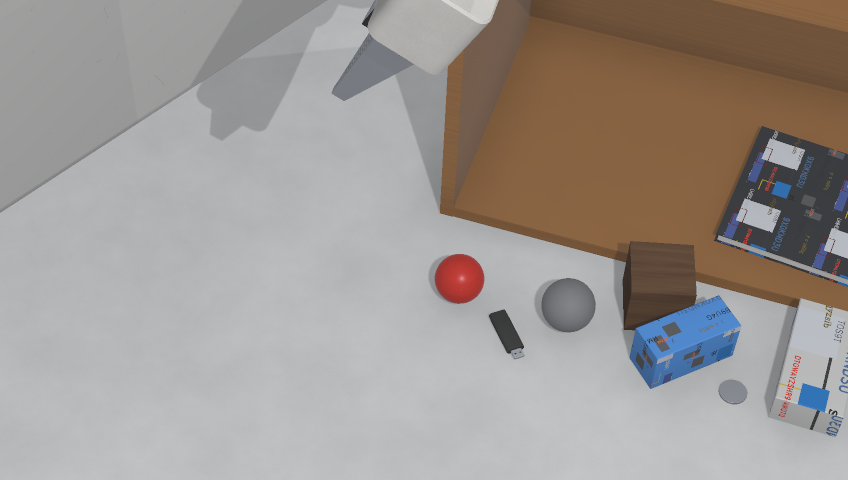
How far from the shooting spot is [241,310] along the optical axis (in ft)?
3.965

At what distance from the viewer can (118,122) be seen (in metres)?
1.388

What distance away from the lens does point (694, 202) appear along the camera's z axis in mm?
1272

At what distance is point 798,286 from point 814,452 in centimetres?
13.7

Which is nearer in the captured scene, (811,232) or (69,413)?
(69,413)

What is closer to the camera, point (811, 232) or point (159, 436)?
point (159, 436)

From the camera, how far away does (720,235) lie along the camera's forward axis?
1241 mm

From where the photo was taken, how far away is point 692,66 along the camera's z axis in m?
1.364

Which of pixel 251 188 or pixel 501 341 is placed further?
pixel 251 188

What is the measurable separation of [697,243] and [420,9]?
571 millimetres

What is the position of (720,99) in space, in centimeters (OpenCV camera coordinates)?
(24.2, -11.5, 134.2)

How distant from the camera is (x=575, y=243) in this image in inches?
49.15

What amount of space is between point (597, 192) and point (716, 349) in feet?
0.557

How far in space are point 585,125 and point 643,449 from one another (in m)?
0.296

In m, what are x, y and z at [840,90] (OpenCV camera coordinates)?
(0.338, -0.121, 1.336)

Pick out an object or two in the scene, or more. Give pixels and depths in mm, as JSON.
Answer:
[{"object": "ball", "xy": [459, 278], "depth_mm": 1191}]

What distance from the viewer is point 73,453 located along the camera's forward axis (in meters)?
1.129

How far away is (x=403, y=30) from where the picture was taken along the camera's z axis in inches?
29.06
